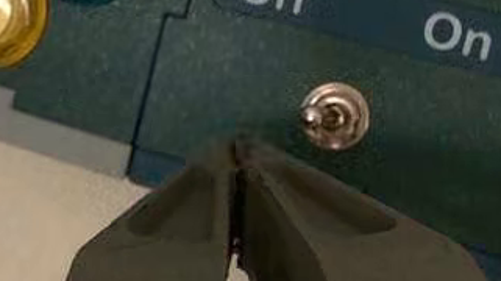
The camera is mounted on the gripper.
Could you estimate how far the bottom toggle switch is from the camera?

16.9 centimetres

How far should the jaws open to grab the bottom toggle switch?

1.8 centimetres

